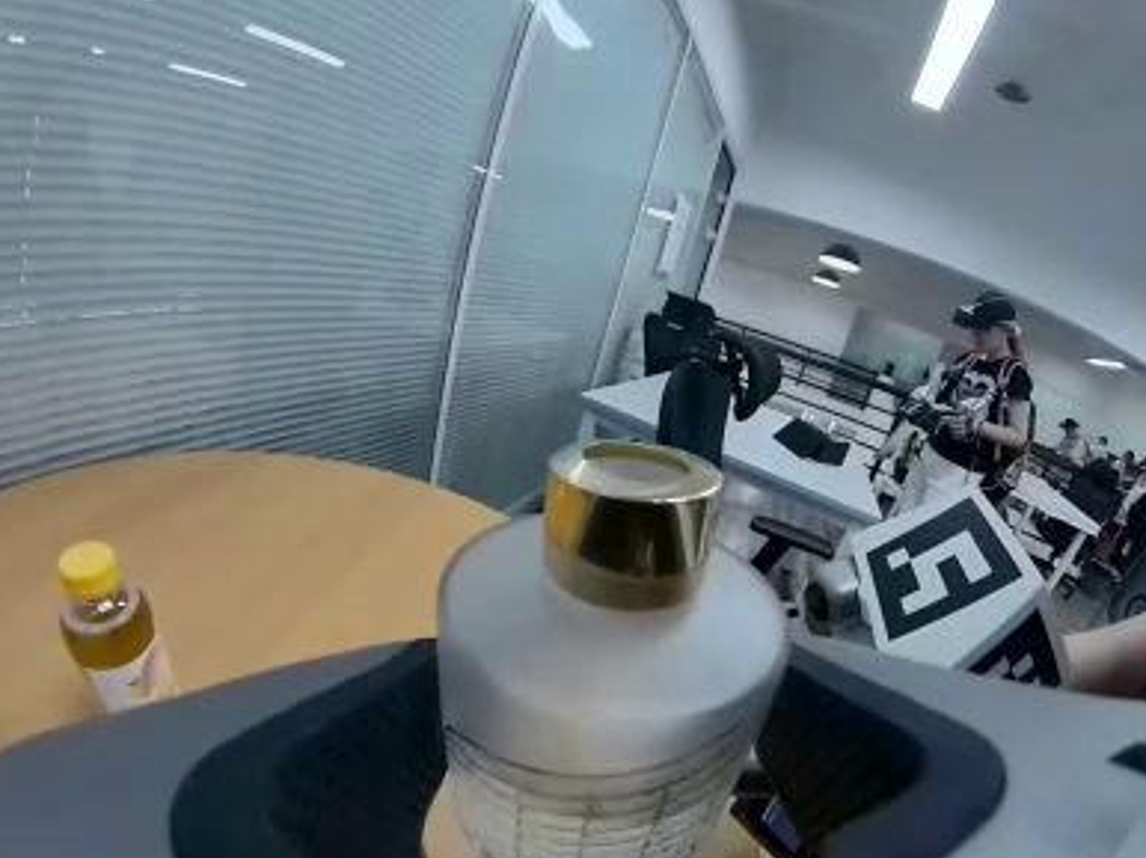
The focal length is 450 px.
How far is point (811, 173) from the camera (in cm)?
329.9
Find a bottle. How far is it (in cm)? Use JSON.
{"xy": [616, 654], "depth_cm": 6.0}
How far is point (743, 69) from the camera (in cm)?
248.4
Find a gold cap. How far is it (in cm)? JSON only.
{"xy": [627, 512], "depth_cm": 5.7}
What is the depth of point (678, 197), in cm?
237.4
